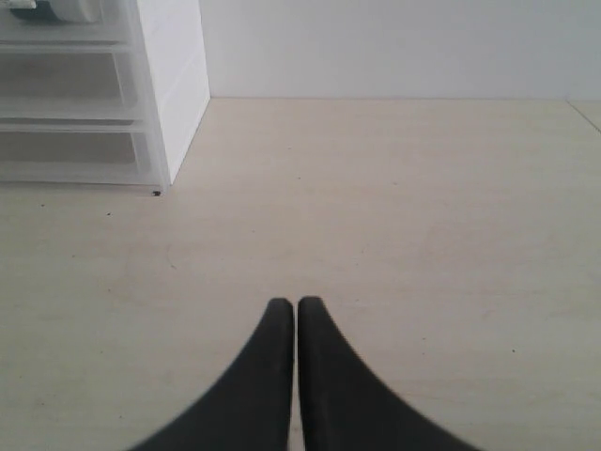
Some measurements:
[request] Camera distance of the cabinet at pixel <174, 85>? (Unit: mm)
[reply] 489mm
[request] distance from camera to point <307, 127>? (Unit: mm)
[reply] 602mm
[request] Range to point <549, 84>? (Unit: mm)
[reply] 652mm
